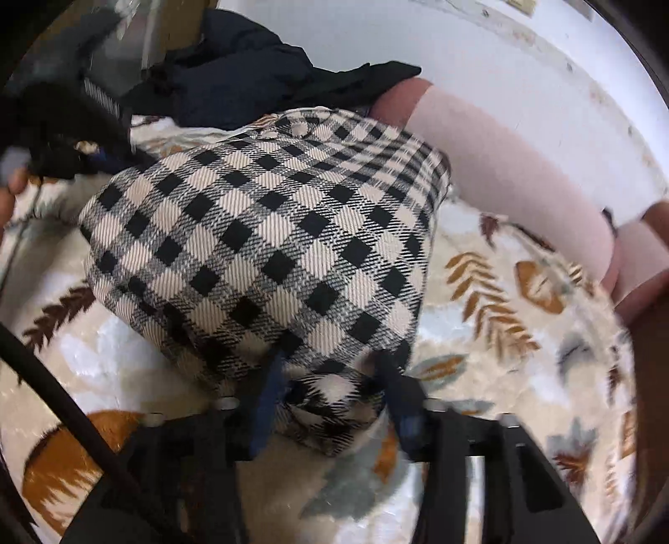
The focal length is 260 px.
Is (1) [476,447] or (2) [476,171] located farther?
(2) [476,171]

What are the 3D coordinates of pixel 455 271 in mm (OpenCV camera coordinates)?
(139, -18, 262)

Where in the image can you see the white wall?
(502, 63)

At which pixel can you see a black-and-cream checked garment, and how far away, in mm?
[268,234], 119 mm

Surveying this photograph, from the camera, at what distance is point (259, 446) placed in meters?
0.06

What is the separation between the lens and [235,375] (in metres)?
0.12

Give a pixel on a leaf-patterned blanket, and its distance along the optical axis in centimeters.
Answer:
(502, 335), 21.8 centimeters

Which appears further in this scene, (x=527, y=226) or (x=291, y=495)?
(x=527, y=226)

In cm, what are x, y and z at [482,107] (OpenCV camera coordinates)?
(45.5, -53.7, 52.3)

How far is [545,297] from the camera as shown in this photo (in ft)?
1.00

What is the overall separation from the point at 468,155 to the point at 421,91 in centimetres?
18.7

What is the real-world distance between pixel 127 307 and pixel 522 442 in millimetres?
190

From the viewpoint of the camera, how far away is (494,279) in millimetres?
281

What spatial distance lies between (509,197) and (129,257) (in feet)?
2.00

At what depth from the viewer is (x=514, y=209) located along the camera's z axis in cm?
43.0

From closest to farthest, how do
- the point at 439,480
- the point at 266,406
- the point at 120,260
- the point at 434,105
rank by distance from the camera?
the point at 439,480, the point at 266,406, the point at 120,260, the point at 434,105

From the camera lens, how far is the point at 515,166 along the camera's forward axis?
40.0 cm

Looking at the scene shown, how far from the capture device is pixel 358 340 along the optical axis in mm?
119

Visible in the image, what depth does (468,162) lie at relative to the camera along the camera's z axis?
1.425ft

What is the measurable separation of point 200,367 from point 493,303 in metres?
0.28
